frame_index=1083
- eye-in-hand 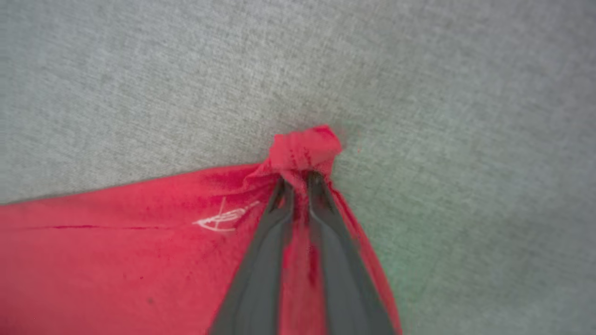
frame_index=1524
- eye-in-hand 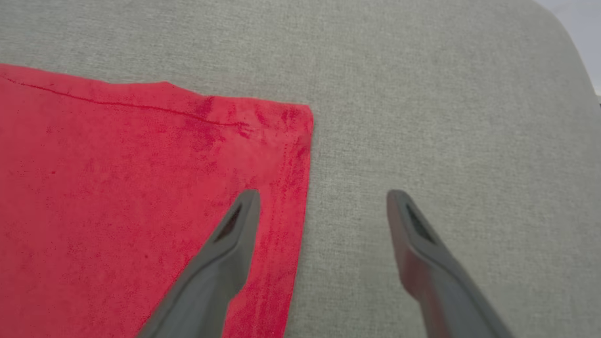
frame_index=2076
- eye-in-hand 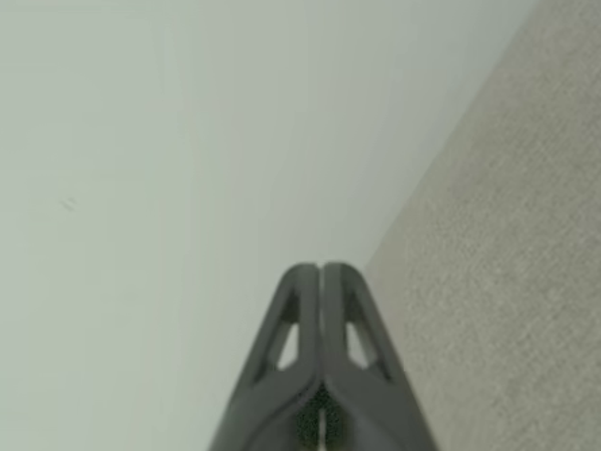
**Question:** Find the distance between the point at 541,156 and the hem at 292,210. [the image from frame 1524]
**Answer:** about 18 cm

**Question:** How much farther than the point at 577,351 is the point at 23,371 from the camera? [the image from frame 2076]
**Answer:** about 55 cm

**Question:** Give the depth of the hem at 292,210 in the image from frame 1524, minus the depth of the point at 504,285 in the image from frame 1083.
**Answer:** 8 cm

